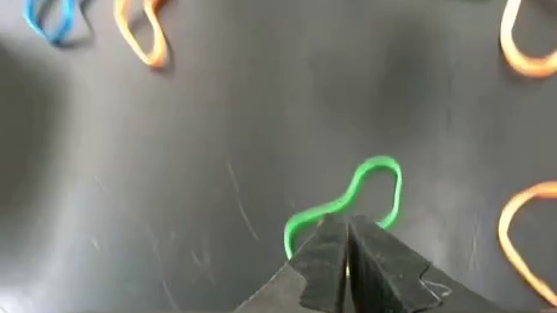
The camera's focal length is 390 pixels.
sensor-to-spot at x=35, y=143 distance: 26.4 centimetres
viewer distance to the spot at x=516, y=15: 21.1 centimetres
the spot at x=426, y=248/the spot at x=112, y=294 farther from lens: the spot at x=112, y=294
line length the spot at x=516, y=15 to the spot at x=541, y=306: 15.5 centimetres
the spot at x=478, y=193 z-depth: 18.6 centimetres
